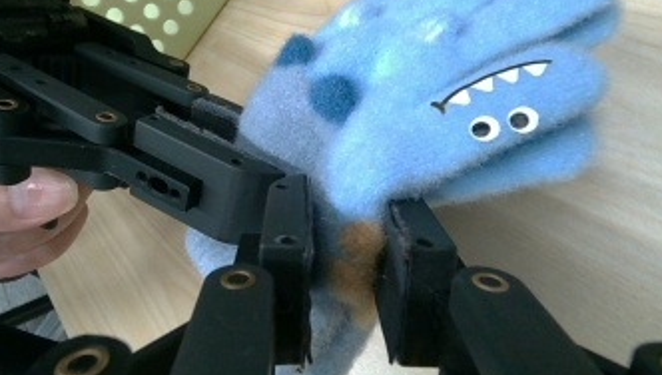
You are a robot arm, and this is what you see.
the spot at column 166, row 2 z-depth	24.4 centimeters
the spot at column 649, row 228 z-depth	13.7 centimeters
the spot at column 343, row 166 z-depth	9.2 centimeters
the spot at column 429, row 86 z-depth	9.0 centimeters
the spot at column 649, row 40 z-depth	15.3 centimeters
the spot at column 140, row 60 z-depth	15.0 centimeters
